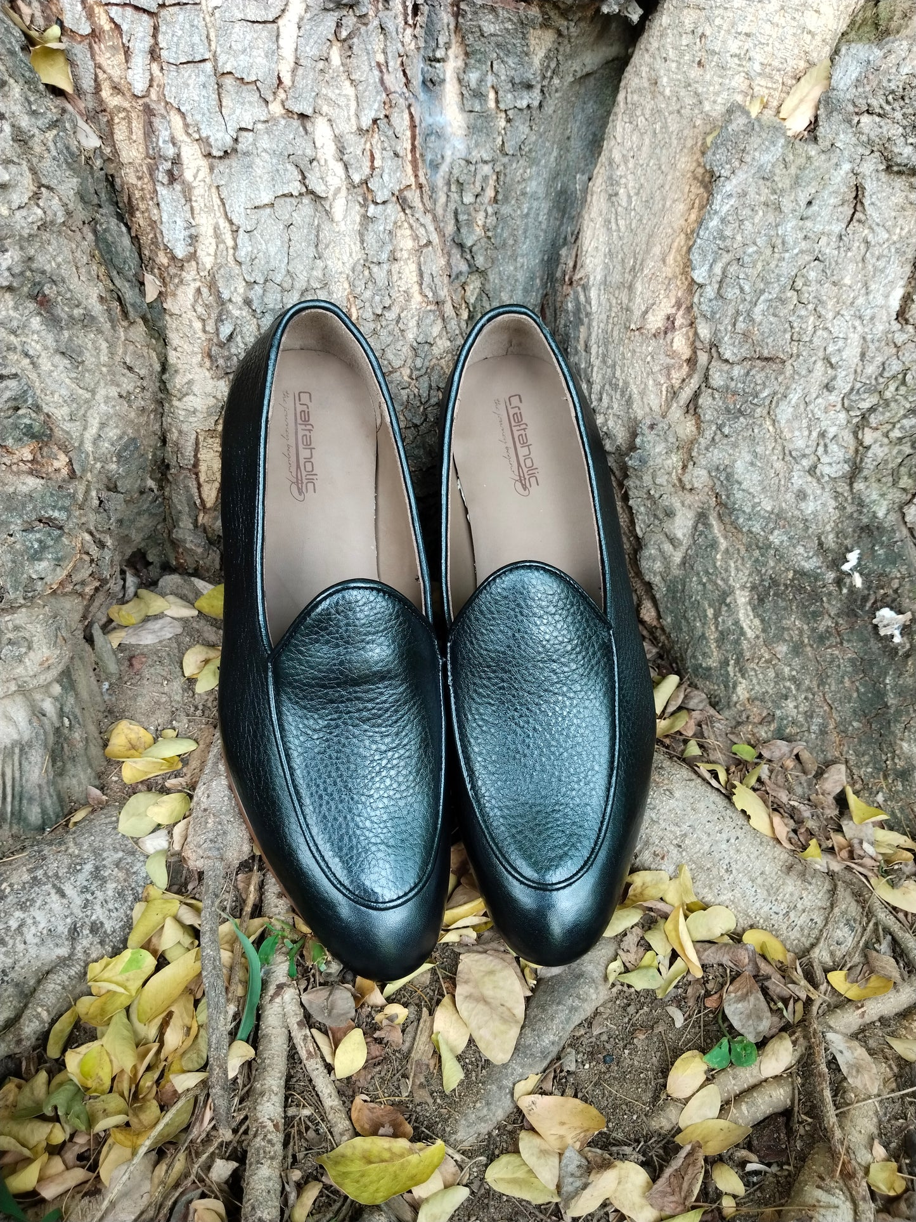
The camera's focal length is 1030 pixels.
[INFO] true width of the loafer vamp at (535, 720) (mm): 67
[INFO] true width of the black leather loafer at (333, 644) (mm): 85
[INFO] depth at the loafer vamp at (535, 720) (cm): 43.0
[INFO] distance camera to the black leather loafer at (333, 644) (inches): 16.5
